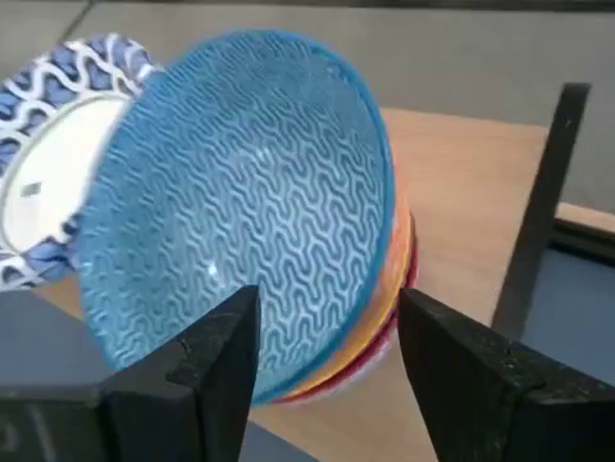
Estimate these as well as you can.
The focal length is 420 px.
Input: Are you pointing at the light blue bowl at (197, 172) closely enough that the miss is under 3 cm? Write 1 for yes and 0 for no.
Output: 0
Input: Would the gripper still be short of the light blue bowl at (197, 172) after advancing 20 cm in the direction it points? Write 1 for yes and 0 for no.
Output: 0
